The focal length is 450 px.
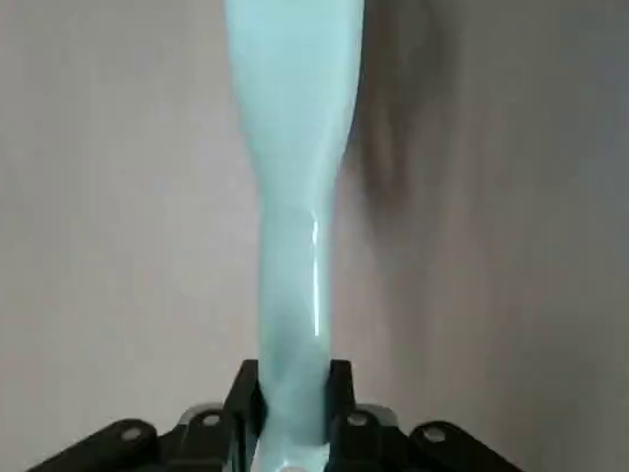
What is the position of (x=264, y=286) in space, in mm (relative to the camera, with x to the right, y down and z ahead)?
(-17, 17, 151)

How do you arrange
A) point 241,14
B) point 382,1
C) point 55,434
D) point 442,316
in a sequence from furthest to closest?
point 55,434 → point 442,316 → point 382,1 → point 241,14

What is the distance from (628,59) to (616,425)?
0.246m

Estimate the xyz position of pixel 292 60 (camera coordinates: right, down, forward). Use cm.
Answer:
(-0.7, -5.4, 13.7)

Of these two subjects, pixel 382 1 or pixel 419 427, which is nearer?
pixel 419 427

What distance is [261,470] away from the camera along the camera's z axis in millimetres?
166

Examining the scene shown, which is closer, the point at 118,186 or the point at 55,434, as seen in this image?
the point at 118,186

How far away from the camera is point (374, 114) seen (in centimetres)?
24.5

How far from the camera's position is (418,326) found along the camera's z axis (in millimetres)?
299

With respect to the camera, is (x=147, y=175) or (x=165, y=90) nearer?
(x=165, y=90)

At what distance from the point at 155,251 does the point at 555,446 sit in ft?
1.044

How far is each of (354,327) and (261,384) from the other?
6.50 inches

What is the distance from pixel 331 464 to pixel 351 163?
0.191 m

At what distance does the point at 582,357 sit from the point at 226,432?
0.902 ft

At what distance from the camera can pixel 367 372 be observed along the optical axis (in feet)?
1.045

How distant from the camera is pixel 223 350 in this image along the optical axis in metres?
0.323

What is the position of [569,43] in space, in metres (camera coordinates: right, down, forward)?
(0.129, -0.098, 0.224)

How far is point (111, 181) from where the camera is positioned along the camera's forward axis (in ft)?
0.912

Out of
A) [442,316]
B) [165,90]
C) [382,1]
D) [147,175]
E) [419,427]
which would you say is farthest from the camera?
[442,316]

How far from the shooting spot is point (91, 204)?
286 mm

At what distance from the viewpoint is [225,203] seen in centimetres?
27.7

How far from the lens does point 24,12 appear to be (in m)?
0.241

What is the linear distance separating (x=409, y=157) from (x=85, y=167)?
0.195m
